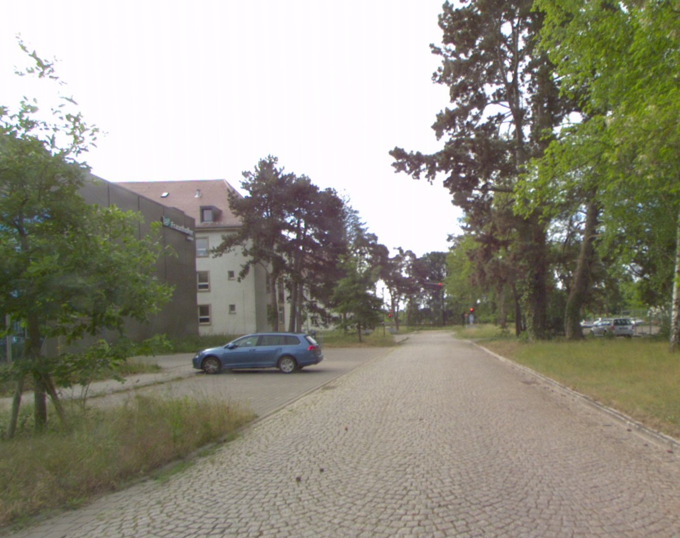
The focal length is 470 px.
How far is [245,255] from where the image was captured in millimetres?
44621

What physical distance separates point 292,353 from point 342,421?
9.14m

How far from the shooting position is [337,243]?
160 ft

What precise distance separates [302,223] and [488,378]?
36.5m

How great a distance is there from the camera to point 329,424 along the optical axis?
853 cm

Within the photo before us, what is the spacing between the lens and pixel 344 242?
4856 cm

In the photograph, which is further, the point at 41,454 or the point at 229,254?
the point at 229,254

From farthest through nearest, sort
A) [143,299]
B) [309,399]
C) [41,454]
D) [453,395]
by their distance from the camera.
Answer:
[309,399]
[453,395]
[143,299]
[41,454]

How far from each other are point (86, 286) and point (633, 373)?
424 inches

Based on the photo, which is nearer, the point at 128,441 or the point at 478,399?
the point at 128,441

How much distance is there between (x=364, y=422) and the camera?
325 inches

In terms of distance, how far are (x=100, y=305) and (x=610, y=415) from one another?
7.93 meters

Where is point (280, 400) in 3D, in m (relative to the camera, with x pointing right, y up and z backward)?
(-1.36, -3.26, -12.03)

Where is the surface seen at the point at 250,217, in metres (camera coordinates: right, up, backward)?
(-7.80, 4.67, -49.19)

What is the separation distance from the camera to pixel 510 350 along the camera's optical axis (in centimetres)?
2081

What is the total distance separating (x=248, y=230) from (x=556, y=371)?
39179 millimetres

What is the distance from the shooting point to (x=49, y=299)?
722 cm

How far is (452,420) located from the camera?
7697 millimetres

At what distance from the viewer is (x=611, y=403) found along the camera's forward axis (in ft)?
23.9

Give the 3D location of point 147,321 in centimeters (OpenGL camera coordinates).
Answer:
(-318, -97, -912)

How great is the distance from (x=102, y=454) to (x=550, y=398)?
322 inches

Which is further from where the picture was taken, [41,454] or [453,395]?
[453,395]

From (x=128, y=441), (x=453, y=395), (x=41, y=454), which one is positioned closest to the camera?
(x=41, y=454)
